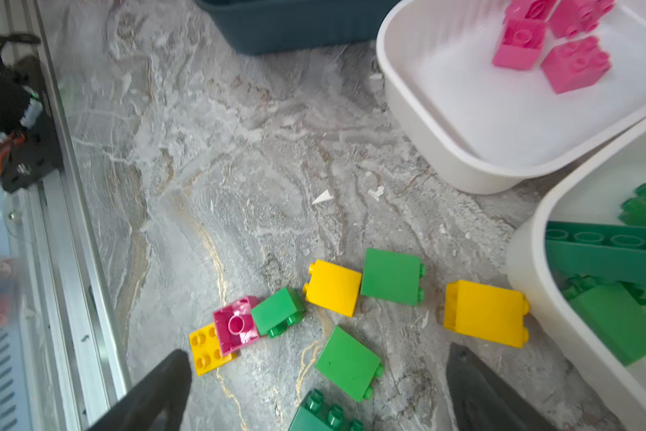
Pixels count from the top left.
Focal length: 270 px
> If pixels are streamed from the bottom row upward, does the pink brick at (x=519, y=52) arrive before the yellow cube at (x=486, y=311)?
No.
> Keeping the pink cube at (x=587, y=2) visible while masking the yellow cube at (x=486, y=311), from which side of the image should a card slide in: right or left?
Left.
> Turn this photo upside down. Is the gripper then to the left or right of the pink brick at (x=519, y=52)?
Right.
> Where, right or left, would the yellow cube at (x=486, y=311) be in a left-right mirrored copy of the picture?
Left.
> If a wipe transition reveals the image starting from the left edge, is the gripper revealed after or before the pink brick at (x=519, y=52)?
Before.
